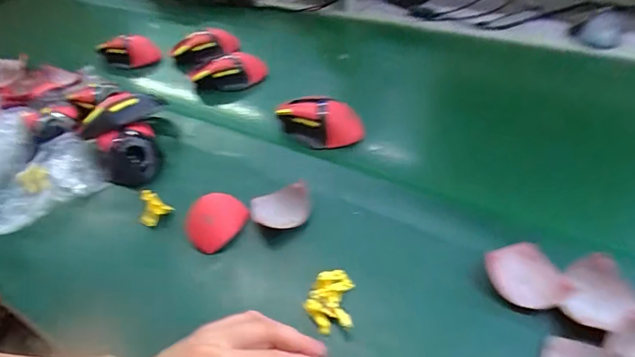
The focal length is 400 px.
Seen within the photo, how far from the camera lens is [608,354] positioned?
28.9 cm

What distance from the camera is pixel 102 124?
1.751 ft

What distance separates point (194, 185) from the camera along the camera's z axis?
0.467 metres

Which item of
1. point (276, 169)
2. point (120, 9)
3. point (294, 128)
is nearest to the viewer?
point (276, 169)

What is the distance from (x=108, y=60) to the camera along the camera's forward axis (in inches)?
30.51

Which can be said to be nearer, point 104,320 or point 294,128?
point 104,320

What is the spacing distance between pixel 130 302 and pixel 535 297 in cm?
39.1

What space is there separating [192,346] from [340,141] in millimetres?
306

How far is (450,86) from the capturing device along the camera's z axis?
0.785 m

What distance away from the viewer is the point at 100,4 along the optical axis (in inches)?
44.31

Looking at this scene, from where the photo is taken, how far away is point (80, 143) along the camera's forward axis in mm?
521

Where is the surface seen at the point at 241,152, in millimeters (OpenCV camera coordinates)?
(-97, -33, 517)

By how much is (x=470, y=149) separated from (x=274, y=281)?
61.7cm

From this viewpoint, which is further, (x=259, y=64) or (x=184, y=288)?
(x=259, y=64)

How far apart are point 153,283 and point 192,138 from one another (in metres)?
0.199

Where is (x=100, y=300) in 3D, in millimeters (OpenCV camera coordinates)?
(-232, 130, 433)

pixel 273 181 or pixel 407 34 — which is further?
pixel 407 34

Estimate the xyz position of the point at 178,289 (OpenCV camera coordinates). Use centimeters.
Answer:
(-14.5, 11.6, 42.4)

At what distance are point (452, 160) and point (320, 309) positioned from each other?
65.0 cm

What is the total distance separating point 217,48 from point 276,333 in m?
0.576

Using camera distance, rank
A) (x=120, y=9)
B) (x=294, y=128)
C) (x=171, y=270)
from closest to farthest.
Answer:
(x=171, y=270)
(x=294, y=128)
(x=120, y=9)

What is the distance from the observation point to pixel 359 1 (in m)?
0.812

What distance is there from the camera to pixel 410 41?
68.8 centimetres
